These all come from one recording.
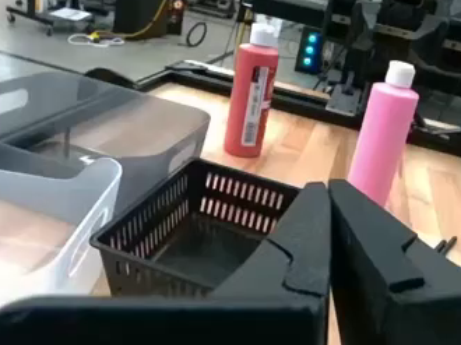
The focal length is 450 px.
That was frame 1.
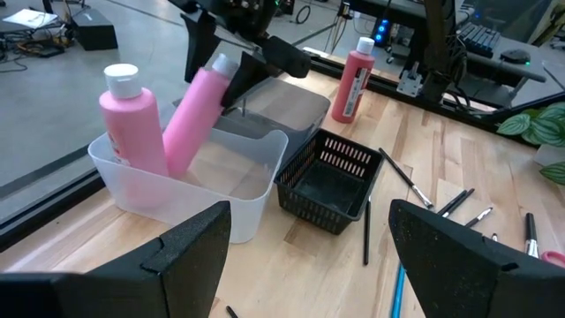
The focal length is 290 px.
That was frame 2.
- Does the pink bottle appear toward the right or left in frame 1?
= right
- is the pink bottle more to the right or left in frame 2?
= left
